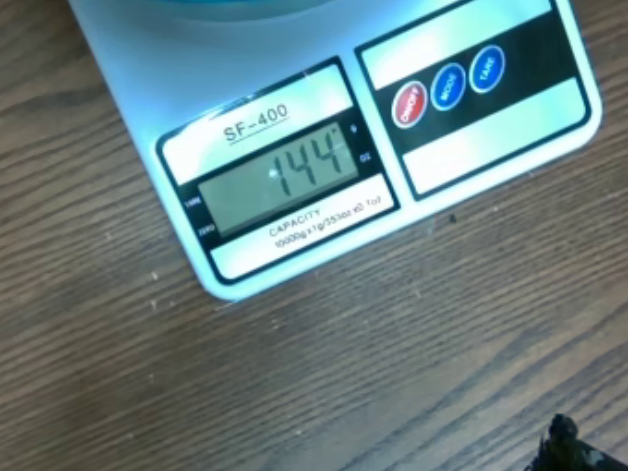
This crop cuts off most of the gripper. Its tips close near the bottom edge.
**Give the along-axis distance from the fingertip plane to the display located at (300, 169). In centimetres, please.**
12.6

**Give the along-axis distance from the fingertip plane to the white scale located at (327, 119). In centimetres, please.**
13.2

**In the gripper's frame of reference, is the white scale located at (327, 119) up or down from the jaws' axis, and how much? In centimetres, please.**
up 2.3

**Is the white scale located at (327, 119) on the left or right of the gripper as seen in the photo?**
right

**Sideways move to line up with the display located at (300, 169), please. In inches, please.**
right 0.6

